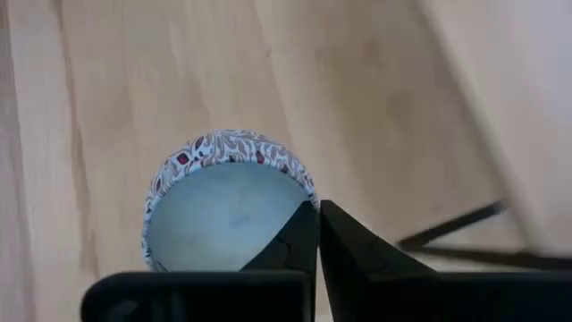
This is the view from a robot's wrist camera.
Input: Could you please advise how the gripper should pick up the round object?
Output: Grip it gently by its sides
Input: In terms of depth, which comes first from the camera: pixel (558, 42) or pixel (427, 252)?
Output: pixel (427, 252)
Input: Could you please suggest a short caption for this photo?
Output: Black gripper over a round patterned object
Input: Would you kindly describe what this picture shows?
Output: A round object with a patterned rim and a pale, smooth top sits on a light wooden surface, partly hidden by a black gripper.
